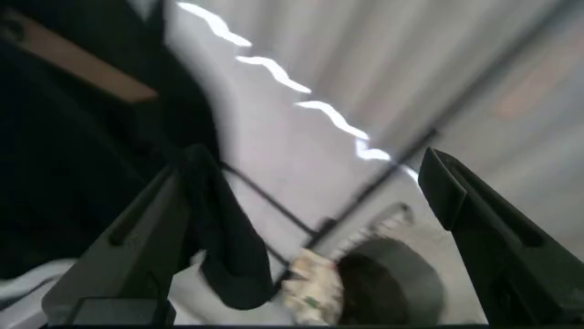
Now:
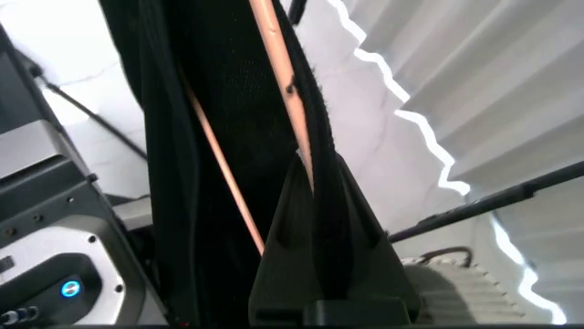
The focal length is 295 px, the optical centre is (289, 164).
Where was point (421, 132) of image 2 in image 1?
[327, 116]
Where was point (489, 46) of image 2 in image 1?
[355, 20]
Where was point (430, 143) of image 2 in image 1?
[339, 123]
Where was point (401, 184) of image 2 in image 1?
[325, 167]
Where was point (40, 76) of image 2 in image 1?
out of view
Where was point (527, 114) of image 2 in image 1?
[406, 70]
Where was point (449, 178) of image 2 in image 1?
[365, 149]
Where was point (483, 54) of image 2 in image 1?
[353, 28]
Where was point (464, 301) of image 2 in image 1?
[416, 251]
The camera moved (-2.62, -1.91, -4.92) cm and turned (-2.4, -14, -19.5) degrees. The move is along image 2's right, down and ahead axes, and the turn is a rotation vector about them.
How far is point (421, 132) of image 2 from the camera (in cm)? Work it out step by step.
In image 1: (327, 116)
Lens distortion: small
With the camera's turn undone = (327, 116) rotated by (2.4, 14, 19.5) degrees = (421, 129)
Parallax in y = 129 - 132 = -3 px, too small to triangulate
Estimated depth ~ 149.6 cm
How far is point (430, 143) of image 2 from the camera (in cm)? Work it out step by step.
In image 1: (339, 123)
Lens distortion: small
With the camera's turn undone = (339, 123) rotated by (2.4, 14, 19.5) degrees = (432, 140)
Parallax in y = 140 - 143 = -3 px, too small to triangulate
Estimated depth ~ 148.0 cm
